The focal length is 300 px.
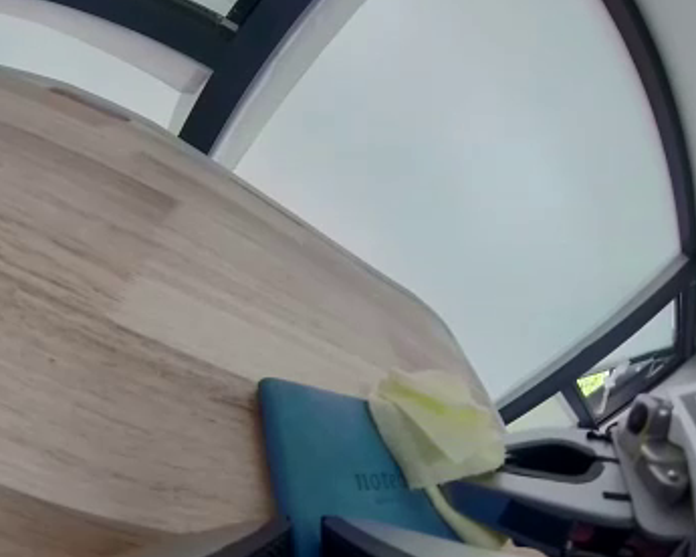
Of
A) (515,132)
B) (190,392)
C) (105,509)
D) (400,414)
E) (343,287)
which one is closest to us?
(105,509)

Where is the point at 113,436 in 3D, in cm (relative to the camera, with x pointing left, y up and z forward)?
(7.6, -4.8, 7.2)

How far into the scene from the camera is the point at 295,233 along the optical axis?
14.52 inches

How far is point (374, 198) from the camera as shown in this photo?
2.833 ft

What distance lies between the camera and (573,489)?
0.370 ft

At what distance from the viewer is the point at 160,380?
102mm

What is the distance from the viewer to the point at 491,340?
1.210m

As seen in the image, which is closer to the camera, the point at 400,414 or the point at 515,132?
the point at 400,414

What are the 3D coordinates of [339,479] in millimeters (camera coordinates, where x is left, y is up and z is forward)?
(1, -90, 118)

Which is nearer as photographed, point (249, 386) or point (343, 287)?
point (249, 386)

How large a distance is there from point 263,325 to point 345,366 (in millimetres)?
69

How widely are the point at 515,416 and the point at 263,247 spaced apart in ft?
5.249

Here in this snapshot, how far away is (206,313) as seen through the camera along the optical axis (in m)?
0.153

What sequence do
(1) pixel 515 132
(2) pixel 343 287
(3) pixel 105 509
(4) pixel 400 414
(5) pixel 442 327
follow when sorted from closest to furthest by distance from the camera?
(3) pixel 105 509 < (4) pixel 400 414 < (2) pixel 343 287 < (5) pixel 442 327 < (1) pixel 515 132

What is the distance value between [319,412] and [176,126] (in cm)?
73.9

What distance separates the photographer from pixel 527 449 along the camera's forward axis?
158 millimetres

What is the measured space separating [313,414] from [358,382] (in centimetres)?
7.6

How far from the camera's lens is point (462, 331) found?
1.163 metres

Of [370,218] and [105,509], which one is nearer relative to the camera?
[105,509]

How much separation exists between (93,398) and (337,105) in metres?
0.806

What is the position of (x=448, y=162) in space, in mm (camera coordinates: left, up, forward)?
(-272, 319, 844)

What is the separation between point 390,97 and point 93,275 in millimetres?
798

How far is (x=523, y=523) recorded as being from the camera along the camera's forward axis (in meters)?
0.109
